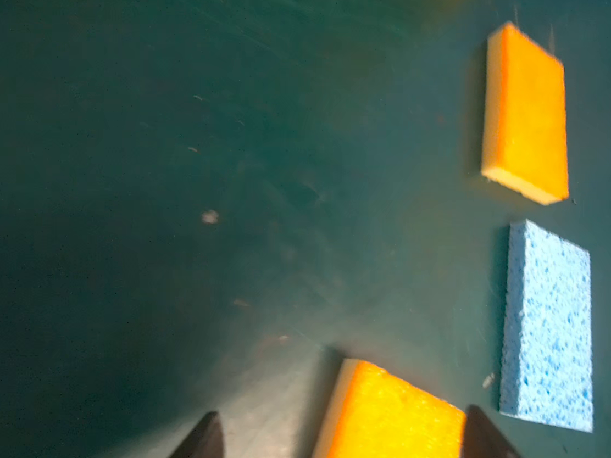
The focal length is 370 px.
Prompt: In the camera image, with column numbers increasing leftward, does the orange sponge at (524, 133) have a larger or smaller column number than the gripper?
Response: Smaller

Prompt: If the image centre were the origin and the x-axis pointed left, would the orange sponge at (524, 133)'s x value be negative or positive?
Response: Negative

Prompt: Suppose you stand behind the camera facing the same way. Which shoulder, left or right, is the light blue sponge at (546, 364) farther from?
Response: Left

